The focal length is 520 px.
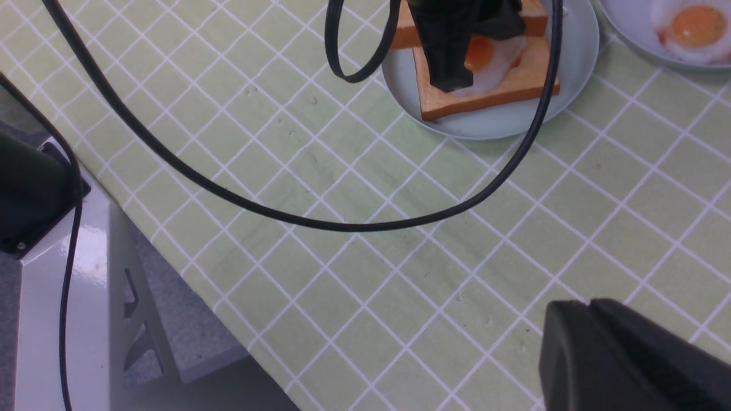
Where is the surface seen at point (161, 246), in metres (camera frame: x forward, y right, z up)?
(0.491, -0.203, -0.030)

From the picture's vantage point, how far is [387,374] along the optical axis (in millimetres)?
410

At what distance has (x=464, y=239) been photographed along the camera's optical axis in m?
0.430

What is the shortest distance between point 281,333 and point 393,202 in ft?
0.482

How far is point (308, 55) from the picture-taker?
1.711 feet

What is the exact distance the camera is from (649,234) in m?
0.400

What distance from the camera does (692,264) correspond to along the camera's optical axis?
0.387 m

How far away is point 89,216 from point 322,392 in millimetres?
297

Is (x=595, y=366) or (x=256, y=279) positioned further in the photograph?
(x=256, y=279)

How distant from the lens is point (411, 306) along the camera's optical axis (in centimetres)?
42.2

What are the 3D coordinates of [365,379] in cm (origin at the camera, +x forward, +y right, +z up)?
(41.3, -0.8, -13.1)

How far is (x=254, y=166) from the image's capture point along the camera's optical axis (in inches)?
19.50

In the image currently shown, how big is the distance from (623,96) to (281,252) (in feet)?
1.059

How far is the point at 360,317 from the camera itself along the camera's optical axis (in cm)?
42.9

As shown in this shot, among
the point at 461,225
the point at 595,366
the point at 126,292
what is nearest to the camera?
the point at 595,366

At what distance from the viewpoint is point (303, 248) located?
18.07 inches

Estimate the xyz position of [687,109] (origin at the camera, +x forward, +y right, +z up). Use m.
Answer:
(0.423, 0.253, 0.086)

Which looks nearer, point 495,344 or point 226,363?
point 495,344

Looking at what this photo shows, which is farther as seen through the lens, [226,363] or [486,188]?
[226,363]

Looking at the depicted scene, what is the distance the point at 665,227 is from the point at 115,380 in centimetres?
48.4

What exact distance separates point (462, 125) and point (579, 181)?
0.109 metres

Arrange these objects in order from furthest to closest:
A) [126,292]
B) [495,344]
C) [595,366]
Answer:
[126,292] > [495,344] > [595,366]

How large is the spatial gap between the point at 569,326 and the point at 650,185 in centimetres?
36.8
